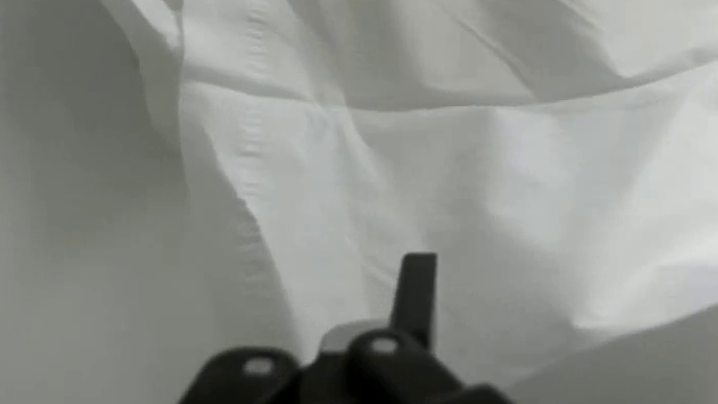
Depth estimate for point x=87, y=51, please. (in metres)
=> 0.304 m.
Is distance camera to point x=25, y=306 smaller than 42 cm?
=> Yes.
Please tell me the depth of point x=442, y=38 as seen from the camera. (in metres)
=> 0.203 m.
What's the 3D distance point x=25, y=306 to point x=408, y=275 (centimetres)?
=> 21.7 cm.
